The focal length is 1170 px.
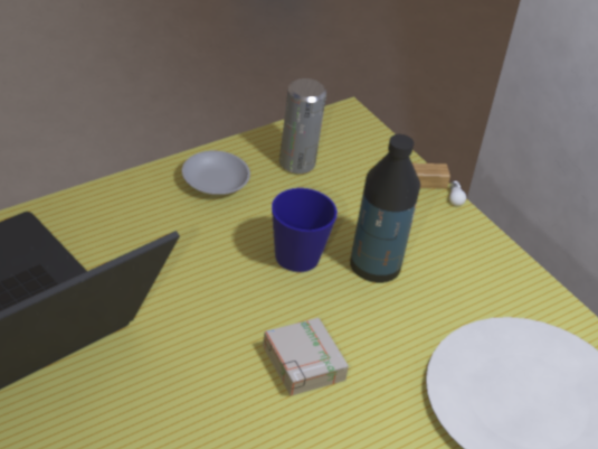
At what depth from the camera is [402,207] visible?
1436 millimetres

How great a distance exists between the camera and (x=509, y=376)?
1417 millimetres

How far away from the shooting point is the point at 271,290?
1.487 meters

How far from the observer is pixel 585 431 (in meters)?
1.366

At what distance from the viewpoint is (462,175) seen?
2884 mm

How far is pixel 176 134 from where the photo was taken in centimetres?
287.6

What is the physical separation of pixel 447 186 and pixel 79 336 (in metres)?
0.609

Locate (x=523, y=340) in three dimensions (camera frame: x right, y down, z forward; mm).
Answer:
(279, 144, 1457)

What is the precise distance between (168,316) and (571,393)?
49.6cm

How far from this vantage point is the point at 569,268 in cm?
205.0

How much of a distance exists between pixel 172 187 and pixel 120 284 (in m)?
0.376

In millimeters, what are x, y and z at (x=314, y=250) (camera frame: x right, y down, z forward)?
(20, 33, 1488)

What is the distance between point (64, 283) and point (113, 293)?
0.113m

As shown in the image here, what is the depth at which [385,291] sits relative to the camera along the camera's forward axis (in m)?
1.509
